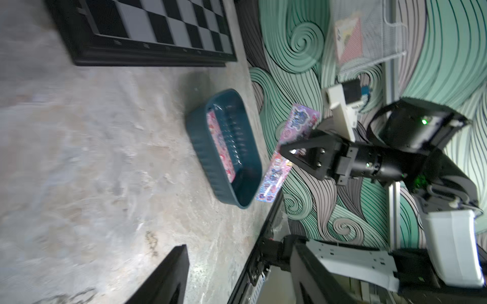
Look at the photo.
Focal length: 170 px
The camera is 0.265 m above the table.
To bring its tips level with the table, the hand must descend 0.211 m.
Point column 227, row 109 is 0.023 m above the table.
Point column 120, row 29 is 0.040 m above the table.
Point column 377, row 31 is 0.374 m above the table.
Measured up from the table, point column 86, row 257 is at 0.000 m.
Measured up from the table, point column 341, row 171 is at 0.260 m.
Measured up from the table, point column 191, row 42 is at 0.040 m.
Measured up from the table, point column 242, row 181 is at 0.019 m.
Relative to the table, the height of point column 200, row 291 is 0.000 m.
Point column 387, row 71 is 0.395 m above the table.
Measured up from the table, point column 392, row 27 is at 0.405 m.
